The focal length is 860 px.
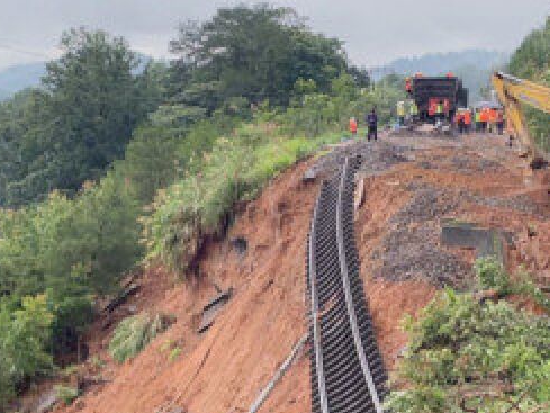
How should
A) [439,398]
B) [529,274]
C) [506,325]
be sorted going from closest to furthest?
[439,398]
[506,325]
[529,274]

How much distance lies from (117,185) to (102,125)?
49.8 ft

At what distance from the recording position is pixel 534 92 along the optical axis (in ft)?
61.9

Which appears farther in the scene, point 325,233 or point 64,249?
point 64,249

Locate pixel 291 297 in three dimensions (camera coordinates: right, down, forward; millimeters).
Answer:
(323, 1697, 16109)

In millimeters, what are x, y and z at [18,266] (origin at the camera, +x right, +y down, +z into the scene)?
(-7656, 1880, 27837)

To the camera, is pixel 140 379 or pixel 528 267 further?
pixel 140 379

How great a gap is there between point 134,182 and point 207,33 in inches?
624

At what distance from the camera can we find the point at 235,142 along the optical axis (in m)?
26.9

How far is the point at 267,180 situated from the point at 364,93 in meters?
16.0

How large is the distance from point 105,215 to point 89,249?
1.33m

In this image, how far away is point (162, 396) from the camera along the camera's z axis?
17.1m

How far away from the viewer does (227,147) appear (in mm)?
26230

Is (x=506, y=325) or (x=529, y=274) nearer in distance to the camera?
(x=506, y=325)

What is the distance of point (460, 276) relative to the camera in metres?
13.2

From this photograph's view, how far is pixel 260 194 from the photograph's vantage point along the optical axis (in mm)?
21232

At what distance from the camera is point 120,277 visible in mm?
26405

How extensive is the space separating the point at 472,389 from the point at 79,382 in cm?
1481

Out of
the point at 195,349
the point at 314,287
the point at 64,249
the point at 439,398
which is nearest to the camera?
the point at 439,398

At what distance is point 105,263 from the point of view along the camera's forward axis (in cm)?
2614

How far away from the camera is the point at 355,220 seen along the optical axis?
17.1 metres

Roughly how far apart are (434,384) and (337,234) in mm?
7947

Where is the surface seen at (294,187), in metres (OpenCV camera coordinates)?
(0.47, -0.43, 20.20)
